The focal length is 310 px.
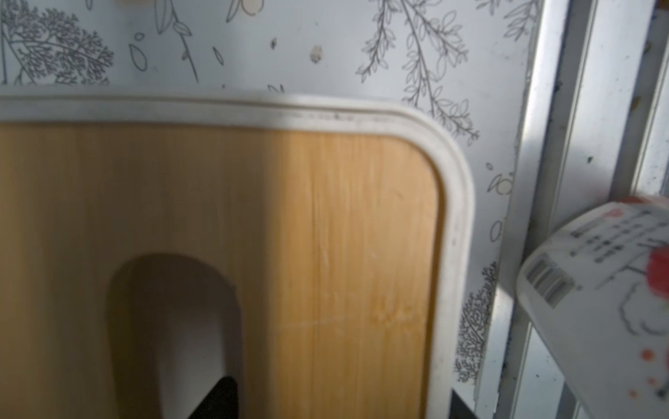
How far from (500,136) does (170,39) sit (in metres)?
0.124

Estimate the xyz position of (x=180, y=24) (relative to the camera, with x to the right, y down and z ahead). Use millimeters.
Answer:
(-54, -60, 108)

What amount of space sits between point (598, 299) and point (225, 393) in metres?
0.104

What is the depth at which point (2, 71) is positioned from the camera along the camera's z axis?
108mm

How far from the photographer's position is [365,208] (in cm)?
6.1

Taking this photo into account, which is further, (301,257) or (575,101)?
(575,101)

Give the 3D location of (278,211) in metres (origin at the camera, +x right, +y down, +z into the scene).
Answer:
(-0.011, 0.000, 0.060)

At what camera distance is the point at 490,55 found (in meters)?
0.114

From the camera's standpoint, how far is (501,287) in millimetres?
135

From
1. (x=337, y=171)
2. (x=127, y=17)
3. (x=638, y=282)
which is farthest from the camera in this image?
(x=127, y=17)

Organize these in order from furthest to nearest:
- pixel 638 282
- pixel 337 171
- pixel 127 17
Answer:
pixel 127 17
pixel 638 282
pixel 337 171

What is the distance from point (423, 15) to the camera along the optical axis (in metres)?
0.111

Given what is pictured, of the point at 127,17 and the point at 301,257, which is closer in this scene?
the point at 301,257

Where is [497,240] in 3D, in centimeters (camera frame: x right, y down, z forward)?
(6.6, 1.2, 13.0)

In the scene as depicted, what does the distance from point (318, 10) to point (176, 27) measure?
0.164ft

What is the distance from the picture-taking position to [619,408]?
0.067 metres

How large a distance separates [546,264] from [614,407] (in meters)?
0.056

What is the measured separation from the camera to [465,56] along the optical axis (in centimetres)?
11.4

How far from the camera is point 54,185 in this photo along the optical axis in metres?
0.060

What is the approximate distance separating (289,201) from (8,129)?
5.6 centimetres

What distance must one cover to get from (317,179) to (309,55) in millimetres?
69

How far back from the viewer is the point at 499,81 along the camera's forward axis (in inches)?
4.58
